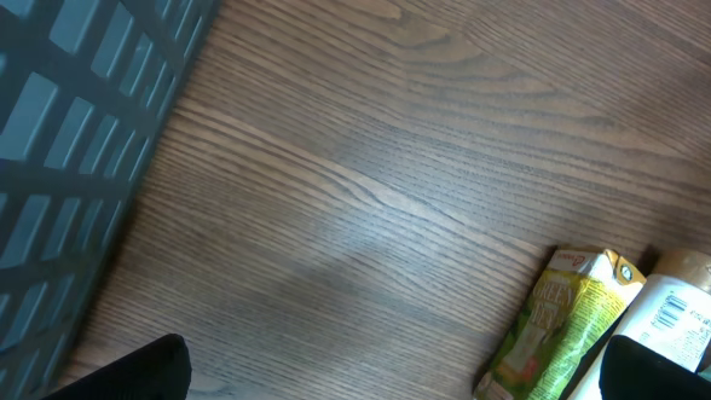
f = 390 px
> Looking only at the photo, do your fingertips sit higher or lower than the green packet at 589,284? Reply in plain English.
The fingertips are lower in the photo.
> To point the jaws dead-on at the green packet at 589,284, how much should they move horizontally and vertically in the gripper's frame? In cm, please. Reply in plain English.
To center the green packet at 589,284 on the tool axis, the gripper moves 12.5 cm right and 7.2 cm down.
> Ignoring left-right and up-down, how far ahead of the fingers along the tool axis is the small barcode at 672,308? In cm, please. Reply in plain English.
The forward offset of the small barcode at 672,308 from the gripper's fingertips along the gripper's pointing direction is 14.3 cm.
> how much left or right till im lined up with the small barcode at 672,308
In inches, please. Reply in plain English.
The arm's lateral step to align the jaws with the small barcode at 672,308 is 7.7 in right.
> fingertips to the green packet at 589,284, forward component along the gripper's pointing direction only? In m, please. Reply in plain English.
Ignoring sideways offset, the green packet at 589,284 is ahead of the fingertips along the gripper's axis by 0.130 m.
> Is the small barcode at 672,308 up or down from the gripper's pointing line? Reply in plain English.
In the gripper's frame, the vertical direction toward the small barcode at 672,308 is down.
